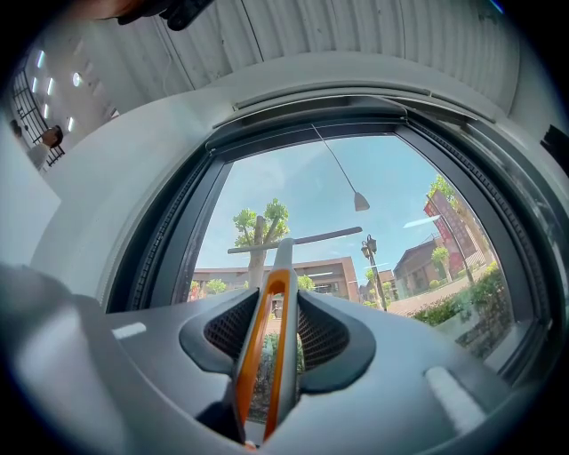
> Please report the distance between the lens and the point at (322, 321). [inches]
2.5
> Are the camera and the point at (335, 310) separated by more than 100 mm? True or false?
false
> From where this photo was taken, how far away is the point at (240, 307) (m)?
0.076
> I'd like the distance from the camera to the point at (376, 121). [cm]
35.2
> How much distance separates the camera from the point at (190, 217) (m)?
0.339
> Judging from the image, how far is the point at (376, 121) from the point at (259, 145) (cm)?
44.6
